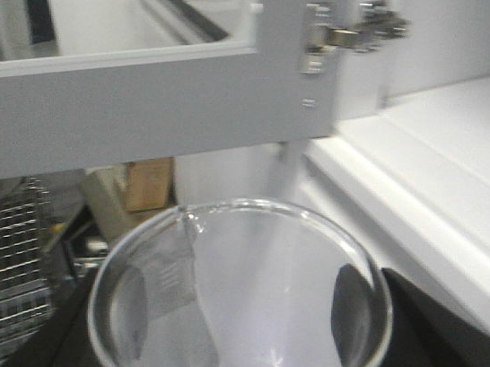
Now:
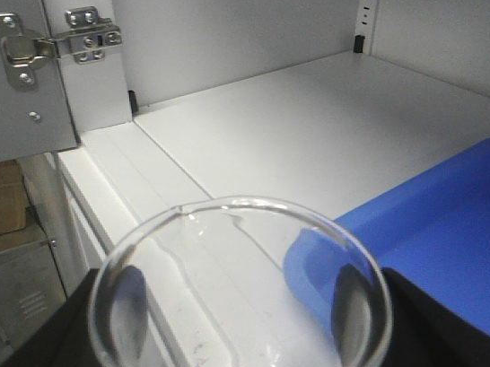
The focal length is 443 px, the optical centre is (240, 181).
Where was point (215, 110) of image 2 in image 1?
[459, 110]
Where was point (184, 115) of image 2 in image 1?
[427, 112]
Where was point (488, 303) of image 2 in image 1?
out of view
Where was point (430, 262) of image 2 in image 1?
out of view
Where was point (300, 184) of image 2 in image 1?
out of view
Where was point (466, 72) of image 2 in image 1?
out of view
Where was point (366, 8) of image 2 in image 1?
out of view
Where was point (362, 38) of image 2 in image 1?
out of view
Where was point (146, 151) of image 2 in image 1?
[409, 146]
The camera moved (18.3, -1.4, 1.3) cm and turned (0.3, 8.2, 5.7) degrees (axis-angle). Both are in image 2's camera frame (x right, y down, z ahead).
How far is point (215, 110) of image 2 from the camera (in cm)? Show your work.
Match in image 1: (459, 110)
Lens distortion: small
With the camera's turn undone = (459, 110) rotated by (-0.3, -8.2, -5.7) degrees = (377, 99)
Disparity in x = 377 − 215 = 162 px
Pixels from centre = 377 − 240 = 137 px
Depth = (focal length × move right − pixels from centre × move ahead) ÷ disparity = (443 × 18.3 − 137 × 1.3) ÷ 162 = (8106.9 − 178.1) ÷ 162 = 7928.8 ÷ 162 = 48.9 cm
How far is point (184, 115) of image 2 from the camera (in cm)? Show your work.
Match in image 1: (427, 112)
Lens distortion: small
With the camera's turn undone = (427, 112) rotated by (-0.3, -8.2, -5.7) degrees = (349, 103)
Disparity in x = 349 − 184 = 165 px
Pixels from centre = 349 − 240 = 109 px
Depth = (focal length × move right − pixels from centre × move ahead) ÷ disparity = (443 × 18.3 − 109 × 1.3) ÷ 165 = (8106.9 − 141.7) ÷ 165 = 7965.2 ÷ 165 = 48.3 cm
